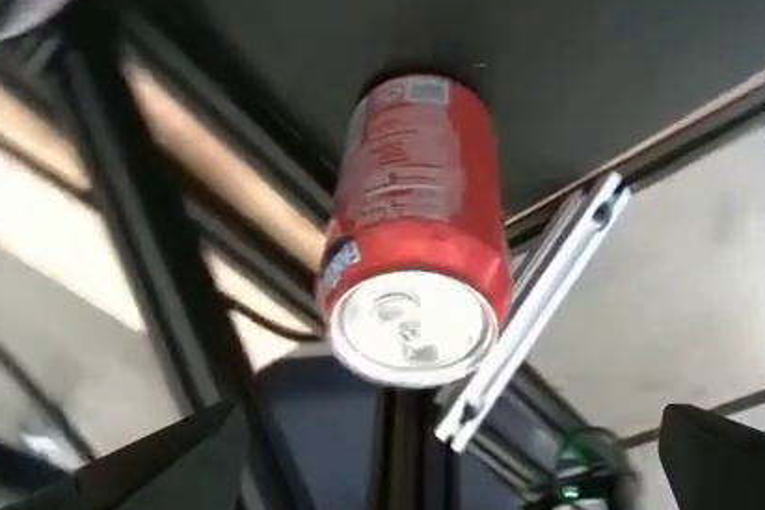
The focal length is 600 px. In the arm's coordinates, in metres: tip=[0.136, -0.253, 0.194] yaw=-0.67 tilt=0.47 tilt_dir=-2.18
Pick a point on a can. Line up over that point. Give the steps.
Can: at (414, 283)
Spot straight below the gripper: (406, 15)
Offset right in the picture ≈ -0.002 m
Offset up in the picture ≈ -0.037 m
Picture right, in the arm's axes = (cos(yaw), sin(yaw)) = (cos(-0.67), sin(-0.67)) = (0.784, -0.621)
Picture up, in the arm's axes = (-sin(yaw), cos(yaw)) = (0.621, 0.784)
Move = offset right * picture right + offset up * picture up = -0.002 * (0.784, -0.621) + (-0.037) * (0.621, 0.784) = (-0.025, -0.028) m
Goal = tip + move = (0.136, -0.253) + (-0.025, -0.028) = (0.111, -0.281) m
Length of the move = sqrt((-0.025)^2 + (-0.028)^2) = 0.038 m
Already lined up (within 0.02 m)? 0.038 >= 0.02, so no
